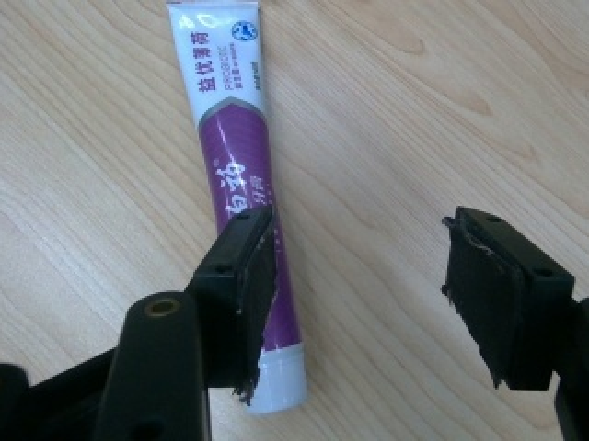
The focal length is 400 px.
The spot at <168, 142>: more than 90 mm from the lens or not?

yep

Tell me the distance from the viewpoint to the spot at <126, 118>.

20.3 cm

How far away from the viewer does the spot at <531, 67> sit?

22.0 cm

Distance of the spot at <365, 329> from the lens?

19.0 cm

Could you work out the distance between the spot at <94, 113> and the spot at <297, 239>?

11.7 cm

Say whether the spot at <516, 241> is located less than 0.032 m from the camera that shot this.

nope

